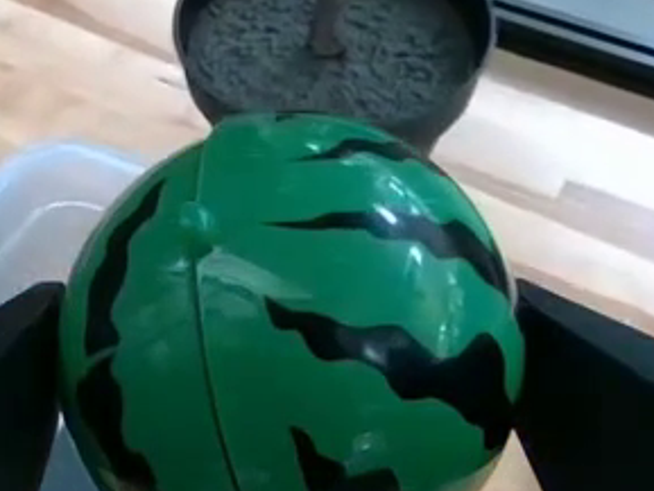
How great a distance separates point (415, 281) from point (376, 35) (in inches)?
9.22

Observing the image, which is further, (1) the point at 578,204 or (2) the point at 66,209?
(1) the point at 578,204

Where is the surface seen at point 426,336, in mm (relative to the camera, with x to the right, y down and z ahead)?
(10, 9, 79)

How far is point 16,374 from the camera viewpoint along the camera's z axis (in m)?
0.082

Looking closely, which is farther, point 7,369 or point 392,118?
point 392,118

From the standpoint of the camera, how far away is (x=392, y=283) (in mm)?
79

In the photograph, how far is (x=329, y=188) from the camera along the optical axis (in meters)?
0.083

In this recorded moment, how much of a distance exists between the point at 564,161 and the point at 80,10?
28.7 cm

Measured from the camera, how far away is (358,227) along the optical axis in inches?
3.19

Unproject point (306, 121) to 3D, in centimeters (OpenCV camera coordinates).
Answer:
(-0.3, -1.6, 9.3)

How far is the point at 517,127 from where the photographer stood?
0.383m

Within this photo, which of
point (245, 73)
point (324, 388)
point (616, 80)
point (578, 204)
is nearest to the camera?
point (324, 388)

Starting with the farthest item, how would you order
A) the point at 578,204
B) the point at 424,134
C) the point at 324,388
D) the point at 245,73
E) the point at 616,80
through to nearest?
the point at 616,80 > the point at 578,204 > the point at 245,73 > the point at 424,134 > the point at 324,388

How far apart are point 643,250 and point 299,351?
0.305 meters

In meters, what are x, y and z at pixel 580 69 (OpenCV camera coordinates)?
(0.132, -0.094, 0.402)

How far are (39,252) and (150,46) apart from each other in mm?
182

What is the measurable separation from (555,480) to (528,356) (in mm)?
15

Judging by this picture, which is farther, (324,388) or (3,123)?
(3,123)

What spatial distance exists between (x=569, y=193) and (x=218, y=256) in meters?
0.310

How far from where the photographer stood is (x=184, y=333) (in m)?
0.078

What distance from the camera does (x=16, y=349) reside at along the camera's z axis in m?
0.082

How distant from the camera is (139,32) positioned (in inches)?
16.29

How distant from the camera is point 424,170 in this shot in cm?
9.1
